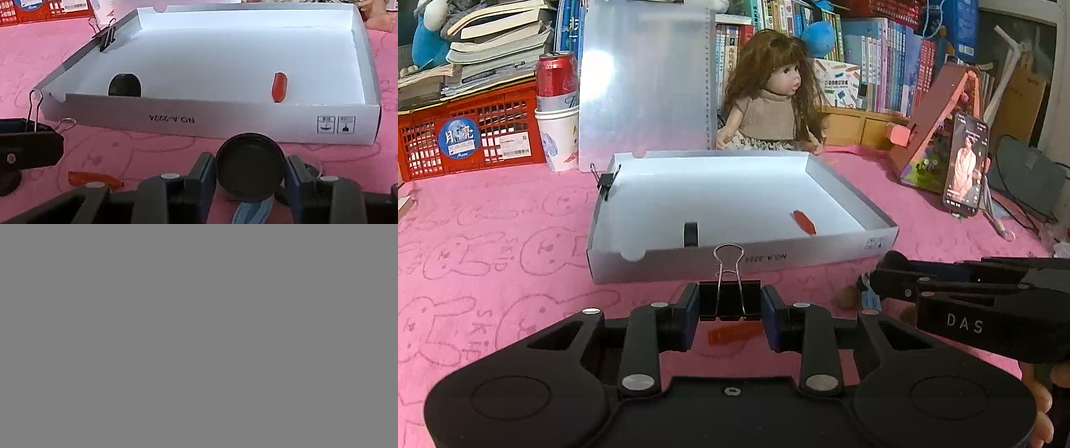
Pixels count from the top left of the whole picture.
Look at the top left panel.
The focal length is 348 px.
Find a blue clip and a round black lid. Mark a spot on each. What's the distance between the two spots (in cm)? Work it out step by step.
Blue clip: pixel (251, 216), depth ≈ 18.4 cm
Round black lid: pixel (251, 167), depth ≈ 14.8 cm
Offset across the image ≈ 3.9 cm
Depth offset = 18.4 - 14.8 = 3.6 cm
Distance = sqrt(offset across the image^2 + depth offset^2) = sqrt(3.9^2 + 3.6^2) = 5.3 cm
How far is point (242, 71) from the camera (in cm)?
34.8
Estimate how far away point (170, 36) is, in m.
0.442
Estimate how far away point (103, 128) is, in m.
0.281
